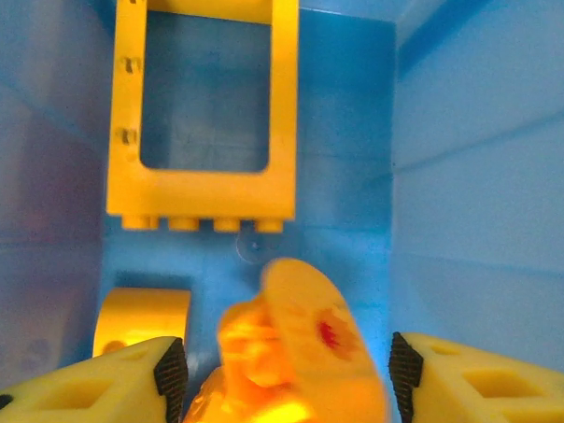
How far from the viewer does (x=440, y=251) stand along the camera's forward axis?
0.447 ft

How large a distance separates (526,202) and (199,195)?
98 mm

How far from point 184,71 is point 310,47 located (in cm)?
5.8

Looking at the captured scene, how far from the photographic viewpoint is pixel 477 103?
0.120 metres

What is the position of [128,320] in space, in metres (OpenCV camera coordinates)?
(-0.057, 0.041, 0.135)

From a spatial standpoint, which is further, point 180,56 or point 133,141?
point 180,56

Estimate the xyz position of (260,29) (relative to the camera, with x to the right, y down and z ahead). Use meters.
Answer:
(-0.009, -0.081, 0.162)

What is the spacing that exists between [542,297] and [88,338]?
15.1 centimetres

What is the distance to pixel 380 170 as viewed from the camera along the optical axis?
16.9 cm

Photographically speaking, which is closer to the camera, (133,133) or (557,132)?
(557,132)

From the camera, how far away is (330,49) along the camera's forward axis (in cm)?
16.8

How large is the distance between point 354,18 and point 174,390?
16.9cm

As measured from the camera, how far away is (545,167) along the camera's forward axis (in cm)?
9.4

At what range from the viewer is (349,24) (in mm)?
170

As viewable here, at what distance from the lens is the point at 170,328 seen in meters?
0.137

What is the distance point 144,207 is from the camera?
0.121 m

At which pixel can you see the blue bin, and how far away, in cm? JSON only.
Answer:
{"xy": [449, 176], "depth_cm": 13.3}

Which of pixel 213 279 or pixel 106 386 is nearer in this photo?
pixel 106 386

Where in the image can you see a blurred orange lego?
[301, 353]
